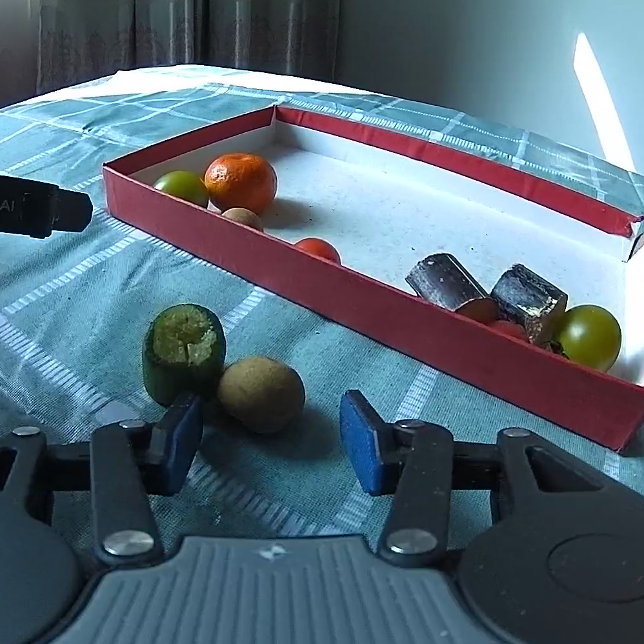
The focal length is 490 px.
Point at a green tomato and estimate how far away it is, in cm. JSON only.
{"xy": [588, 334], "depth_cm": 17.4}
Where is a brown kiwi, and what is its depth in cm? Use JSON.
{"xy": [261, 393], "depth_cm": 15.5}
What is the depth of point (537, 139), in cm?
52.1
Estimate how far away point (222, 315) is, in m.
0.22
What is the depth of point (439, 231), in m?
0.29
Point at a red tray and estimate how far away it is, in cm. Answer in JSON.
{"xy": [438, 316], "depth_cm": 17.8}
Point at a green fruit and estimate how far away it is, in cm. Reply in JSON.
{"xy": [182, 186], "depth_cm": 26.6}
